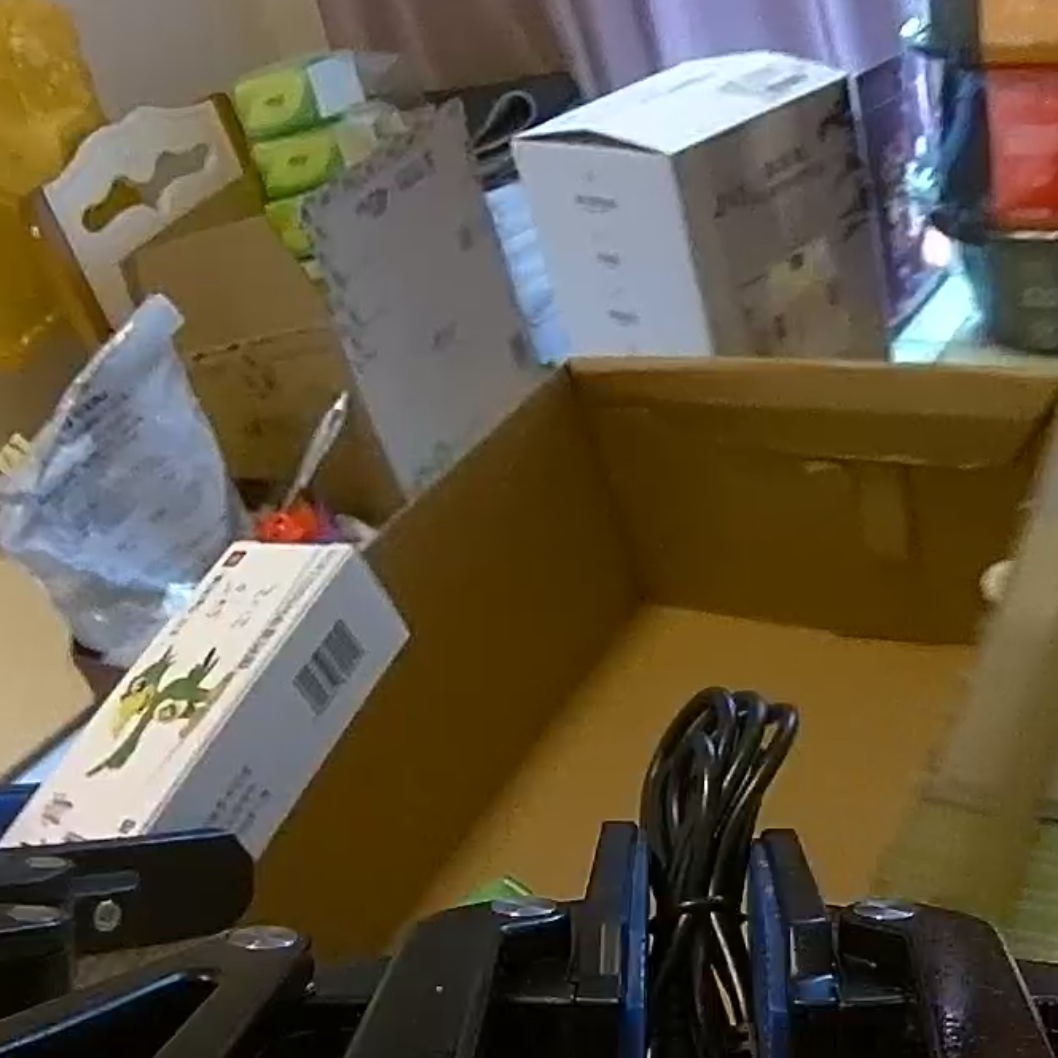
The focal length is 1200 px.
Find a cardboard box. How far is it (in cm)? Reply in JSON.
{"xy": [701, 204], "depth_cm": 54.6}
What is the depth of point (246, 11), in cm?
182.2
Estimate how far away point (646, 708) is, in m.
0.50
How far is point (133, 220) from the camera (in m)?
1.33
